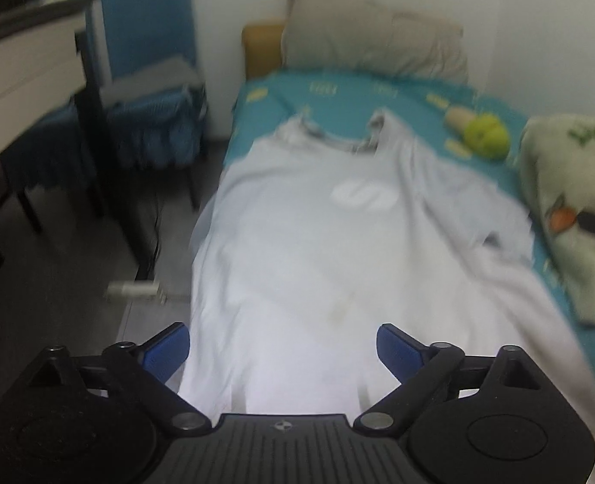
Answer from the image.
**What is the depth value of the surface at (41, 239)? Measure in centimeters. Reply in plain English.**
99.7 centimetres.

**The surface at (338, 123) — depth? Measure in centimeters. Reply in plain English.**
It's roughly 71.9 centimetres from the lens.

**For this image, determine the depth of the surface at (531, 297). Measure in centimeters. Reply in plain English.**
The depth is 34.0 centimetres.

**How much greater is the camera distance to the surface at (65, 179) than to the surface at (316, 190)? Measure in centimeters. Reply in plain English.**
About 39.4 centimetres.

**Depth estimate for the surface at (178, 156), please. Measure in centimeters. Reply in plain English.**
Close to 94.4 centimetres.

